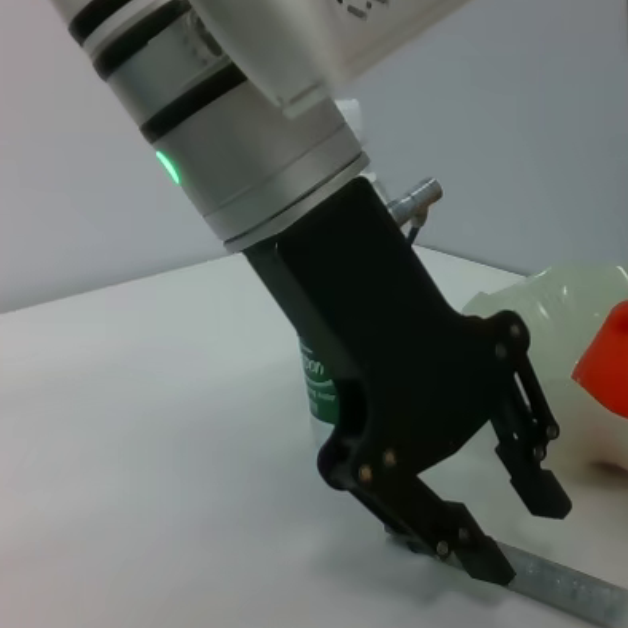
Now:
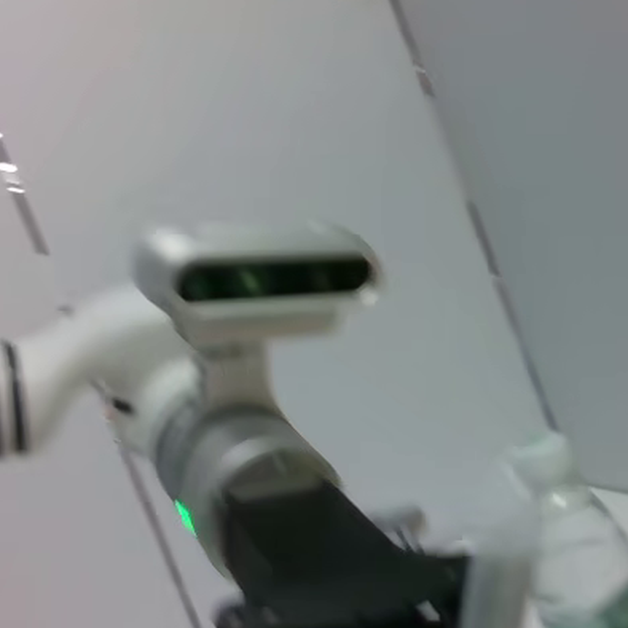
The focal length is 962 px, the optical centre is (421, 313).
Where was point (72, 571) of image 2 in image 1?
out of view
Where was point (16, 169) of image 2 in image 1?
out of view
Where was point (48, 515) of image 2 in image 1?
out of view
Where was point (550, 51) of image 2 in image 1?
out of view
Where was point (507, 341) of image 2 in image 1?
hidden
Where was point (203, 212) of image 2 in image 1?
out of view
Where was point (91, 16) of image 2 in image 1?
out of view
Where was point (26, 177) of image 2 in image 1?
out of view
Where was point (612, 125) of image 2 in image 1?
out of view
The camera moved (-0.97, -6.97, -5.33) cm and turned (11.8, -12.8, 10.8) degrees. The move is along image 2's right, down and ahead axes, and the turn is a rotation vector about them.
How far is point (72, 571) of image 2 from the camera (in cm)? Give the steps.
Match in image 1: out of view, so can't triangulate
Depth by eye ≈ 83.0 cm
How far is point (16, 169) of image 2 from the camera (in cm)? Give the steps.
Match in image 1: out of view, so can't triangulate
Depth by eye ≈ 82.0 cm
